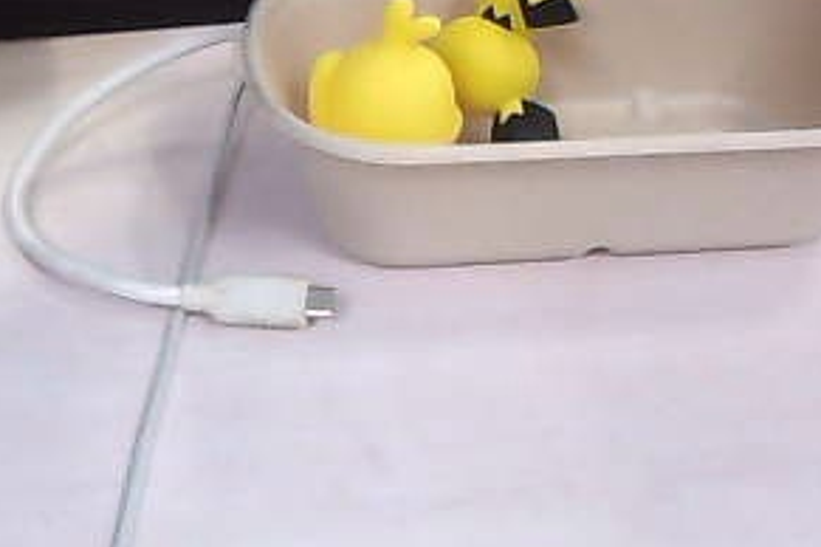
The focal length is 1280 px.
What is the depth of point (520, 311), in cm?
33.1
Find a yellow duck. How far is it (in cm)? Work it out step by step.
Pixel: (379, 88)
Edges: (314, 69), (447, 69)
Apparent size = 447 − 314 = 133 px
Actual size ≈ 3.7 cm
Distance = focal length × actual size ÷ apparent size = 1280 × 3.7 ÷ 133 = 35.6 cm
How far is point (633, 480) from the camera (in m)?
0.285
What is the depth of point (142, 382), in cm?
30.6
